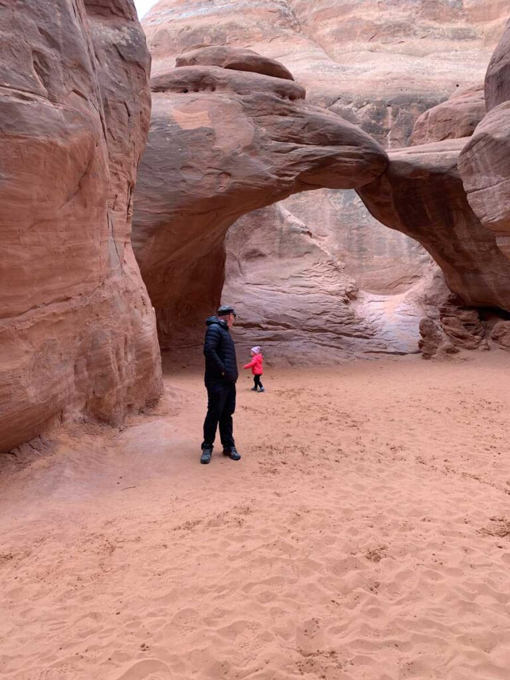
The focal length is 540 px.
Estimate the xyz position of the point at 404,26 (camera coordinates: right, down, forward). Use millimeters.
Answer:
(8194, -17169, 29766)

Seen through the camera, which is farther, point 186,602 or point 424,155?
point 424,155

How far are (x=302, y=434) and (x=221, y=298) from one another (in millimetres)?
9439

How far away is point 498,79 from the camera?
1084cm

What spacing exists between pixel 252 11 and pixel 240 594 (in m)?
33.9

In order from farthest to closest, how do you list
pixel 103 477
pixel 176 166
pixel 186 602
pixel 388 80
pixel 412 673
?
pixel 388 80 → pixel 176 166 → pixel 103 477 → pixel 186 602 → pixel 412 673

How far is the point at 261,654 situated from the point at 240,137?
1022 centimetres

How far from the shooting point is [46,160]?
4.80 meters

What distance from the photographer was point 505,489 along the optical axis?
4.99 meters

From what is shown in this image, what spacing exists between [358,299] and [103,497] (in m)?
15.5

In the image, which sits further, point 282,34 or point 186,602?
point 282,34

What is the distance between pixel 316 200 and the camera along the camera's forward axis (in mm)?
22844

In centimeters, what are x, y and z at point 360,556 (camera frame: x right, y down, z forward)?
(73, 151, 378)

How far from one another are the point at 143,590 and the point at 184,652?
0.61m

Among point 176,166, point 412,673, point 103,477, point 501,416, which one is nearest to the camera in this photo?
point 412,673

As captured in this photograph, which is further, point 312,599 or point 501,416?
point 501,416

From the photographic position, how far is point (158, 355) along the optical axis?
25.5ft

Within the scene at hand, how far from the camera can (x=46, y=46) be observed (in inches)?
195

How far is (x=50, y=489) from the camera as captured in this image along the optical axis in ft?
15.3

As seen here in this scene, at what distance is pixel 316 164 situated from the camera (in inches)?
470

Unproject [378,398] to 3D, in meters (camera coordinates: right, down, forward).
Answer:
(2.08, 0.98, 9.17)

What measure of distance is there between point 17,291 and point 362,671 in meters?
3.95

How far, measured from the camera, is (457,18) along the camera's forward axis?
30.2 m
